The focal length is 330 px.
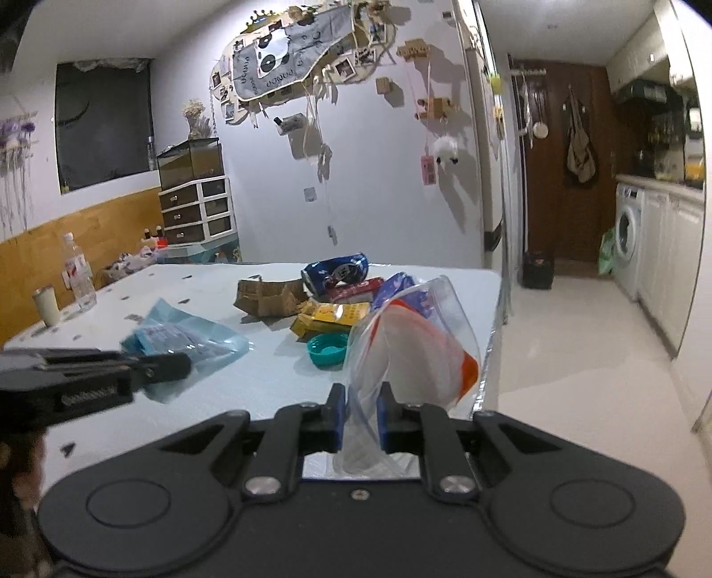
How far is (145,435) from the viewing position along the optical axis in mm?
270

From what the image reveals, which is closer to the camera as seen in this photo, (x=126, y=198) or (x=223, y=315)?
(x=223, y=315)

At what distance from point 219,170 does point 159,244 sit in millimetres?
495

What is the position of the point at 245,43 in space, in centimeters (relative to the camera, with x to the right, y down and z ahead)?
(-53.7, -120.6, 107.4)

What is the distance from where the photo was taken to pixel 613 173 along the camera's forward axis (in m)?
2.194

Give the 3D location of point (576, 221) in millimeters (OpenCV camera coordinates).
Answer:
(1973, -811, 2547)

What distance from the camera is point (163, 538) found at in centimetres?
3.6

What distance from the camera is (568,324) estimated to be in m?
1.786

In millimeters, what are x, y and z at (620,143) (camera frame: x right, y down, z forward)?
(2329, -1507, 2050)

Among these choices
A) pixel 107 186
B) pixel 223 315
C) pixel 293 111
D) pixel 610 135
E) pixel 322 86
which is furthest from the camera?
pixel 610 135

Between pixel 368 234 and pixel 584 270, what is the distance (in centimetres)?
241.2

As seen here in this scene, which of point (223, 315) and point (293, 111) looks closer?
point (223, 315)

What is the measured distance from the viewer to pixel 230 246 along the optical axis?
1.519 metres

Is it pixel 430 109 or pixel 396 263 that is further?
pixel 396 263

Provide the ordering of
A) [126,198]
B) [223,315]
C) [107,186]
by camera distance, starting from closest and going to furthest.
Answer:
[223,315] → [107,186] → [126,198]

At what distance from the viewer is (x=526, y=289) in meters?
2.322

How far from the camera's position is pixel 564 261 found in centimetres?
274.2

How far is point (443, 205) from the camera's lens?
42.30 inches

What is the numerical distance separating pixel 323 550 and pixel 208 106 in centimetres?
182.0

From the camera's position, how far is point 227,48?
3.665ft

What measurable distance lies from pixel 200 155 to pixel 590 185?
3.047 meters

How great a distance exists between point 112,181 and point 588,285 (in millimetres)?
3395

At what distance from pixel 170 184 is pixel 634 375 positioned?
249.1 centimetres
